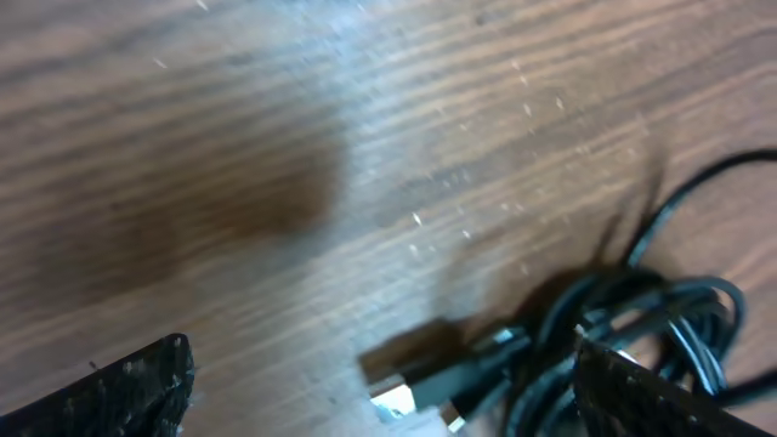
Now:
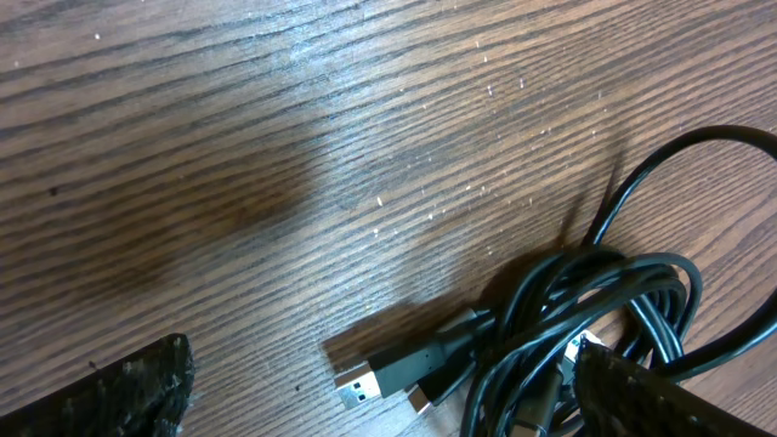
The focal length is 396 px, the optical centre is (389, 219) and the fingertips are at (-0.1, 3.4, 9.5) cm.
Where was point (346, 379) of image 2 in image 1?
[380, 392]
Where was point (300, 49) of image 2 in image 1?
[345, 72]
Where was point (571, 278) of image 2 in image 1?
[609, 299]
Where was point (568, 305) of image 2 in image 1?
[606, 326]
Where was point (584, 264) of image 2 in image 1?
[622, 285]
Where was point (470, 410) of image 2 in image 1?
[506, 430]
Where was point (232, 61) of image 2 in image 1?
[280, 84]
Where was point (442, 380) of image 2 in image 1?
[475, 396]
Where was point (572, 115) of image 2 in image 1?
[609, 135]
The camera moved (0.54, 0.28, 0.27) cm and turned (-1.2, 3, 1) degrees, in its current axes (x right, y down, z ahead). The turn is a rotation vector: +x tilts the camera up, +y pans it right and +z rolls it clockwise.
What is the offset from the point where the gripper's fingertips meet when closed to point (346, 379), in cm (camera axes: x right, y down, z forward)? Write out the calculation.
In image 1: (380, 392)
Lens distortion: small
Without the rotation = (380, 392) rotated by (1.2, -3, -1) degrees = (362, 383)
Shift in x = 362 − 346 = 16 px
Pixels from centre = 362 − 389 = -27 px
Depth = (focal length × move right − pixels from centre × move ahead) ÷ shift = (396 × 0.54 − (-27) × 0.27) ÷ 16 = (213.84 − (-7.29)) ÷ 16 = 221.13 ÷ 16 = 13.8 cm
Right of the camera = (x − centre x) × depth ÷ focal length = (346 − 389) × 13.8 ÷ 396 = -1.5 cm
Down from the camera = (y − centre y) × depth ÷ focal length = (379 − 219) × 13.8 ÷ 396 = 5.6 cm
From the fingertips = (right, down, depth) − fingertips = (-1.5, 5.6, 13.8) − (-0.1, 3.4, 9.5) = (-1.4, 2.2, 4.3) cm
Between the fingers? no
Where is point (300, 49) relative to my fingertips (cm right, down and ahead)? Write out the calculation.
In image 1: (345, 72)
Lens distortion: small
Without the rotation = (345, 72) rotated by (1.2, -3, -1) degrees = (321, 62)
Shift in x = 321 − 300 = 21 px
Pixels from centre = 321 − 389 = -68 px
Depth = (focal length × move right − pixels from centre × move ahead) ÷ shift = (396 × 0.54 − (-68) × 0.27) ÷ 21 = (213.84 − (-18.36)) ÷ 21 = 232.2 ÷ 21 = 11.1 cm
Right of the camera = (x − centre x) × depth ÷ focal length = (300 − 389) × 11.1 ÷ 396 = -2.5 cm
Down from the camera = (y − centre y) × depth ÷ focal length = (49 − 219) × 11.1 ÷ 396 = -4.8 cm
From the fingertips = (right, down, depth) − fingertips = (-2.5, -4.8, 11.1) − (-0.1, 3.4, 9.5) = (-2.4, -8.2, 1.6) cm
Between the fingers? no
